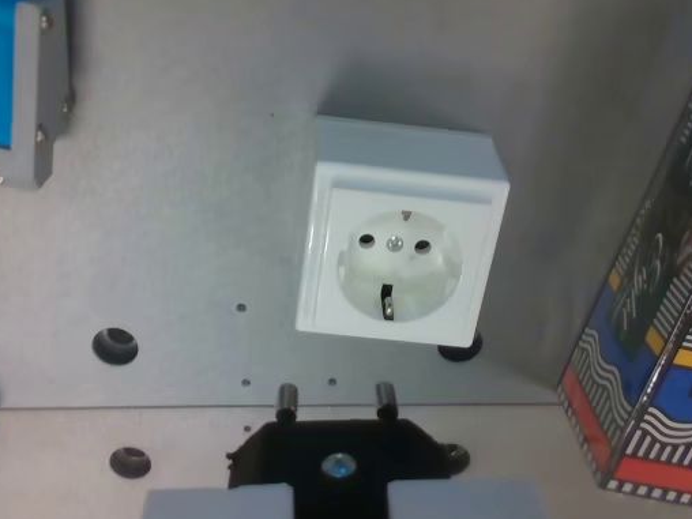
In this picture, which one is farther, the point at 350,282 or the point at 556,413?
the point at 556,413

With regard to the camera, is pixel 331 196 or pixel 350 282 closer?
pixel 331 196

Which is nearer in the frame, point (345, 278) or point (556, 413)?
point (345, 278)

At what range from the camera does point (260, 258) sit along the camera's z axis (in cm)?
31.4

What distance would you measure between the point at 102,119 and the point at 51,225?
4.7 centimetres

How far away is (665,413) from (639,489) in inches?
1.28

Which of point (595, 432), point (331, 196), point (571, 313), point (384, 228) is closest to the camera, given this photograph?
point (331, 196)

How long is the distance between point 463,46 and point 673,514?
24.0 cm

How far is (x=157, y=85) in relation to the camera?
28.3cm

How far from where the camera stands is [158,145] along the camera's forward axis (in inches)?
11.53

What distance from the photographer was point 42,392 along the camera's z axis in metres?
0.337

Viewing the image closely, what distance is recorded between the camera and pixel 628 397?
0.283m

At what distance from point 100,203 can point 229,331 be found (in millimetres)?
72

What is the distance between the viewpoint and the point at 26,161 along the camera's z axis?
0.253m

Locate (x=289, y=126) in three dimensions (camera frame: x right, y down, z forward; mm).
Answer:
(-20, -48, 292)

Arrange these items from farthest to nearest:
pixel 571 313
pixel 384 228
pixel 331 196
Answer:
pixel 571 313
pixel 384 228
pixel 331 196

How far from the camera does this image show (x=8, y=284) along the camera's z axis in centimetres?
31.4

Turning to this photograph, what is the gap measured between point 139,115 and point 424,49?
0.333 ft

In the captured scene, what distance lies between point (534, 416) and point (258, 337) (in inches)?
4.88

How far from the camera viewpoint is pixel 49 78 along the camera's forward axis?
0.836ft

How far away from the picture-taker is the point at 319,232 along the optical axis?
0.850 ft

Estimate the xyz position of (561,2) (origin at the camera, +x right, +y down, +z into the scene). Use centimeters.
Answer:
(7.1, -8.5, 27.7)

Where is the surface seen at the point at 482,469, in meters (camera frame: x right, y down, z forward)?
(0.061, 0.093, 0.363)
